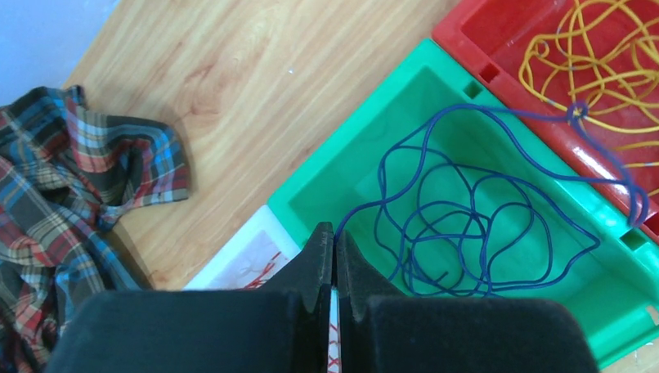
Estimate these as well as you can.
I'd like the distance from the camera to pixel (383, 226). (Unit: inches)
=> 9.7
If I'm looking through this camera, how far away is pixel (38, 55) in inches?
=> 13.9
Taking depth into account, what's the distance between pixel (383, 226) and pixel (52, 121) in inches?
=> 12.2
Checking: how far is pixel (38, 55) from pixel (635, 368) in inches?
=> 21.3
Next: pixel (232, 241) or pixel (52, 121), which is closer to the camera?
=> pixel (232, 241)
